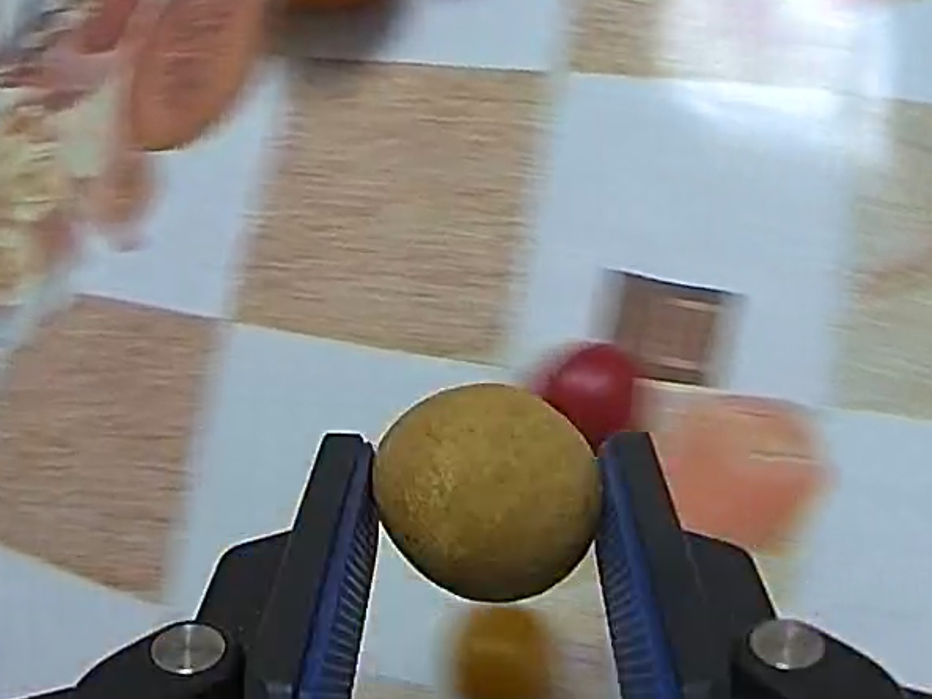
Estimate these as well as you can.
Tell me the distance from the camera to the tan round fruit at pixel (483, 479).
4.1 in
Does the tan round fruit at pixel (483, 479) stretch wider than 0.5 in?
yes
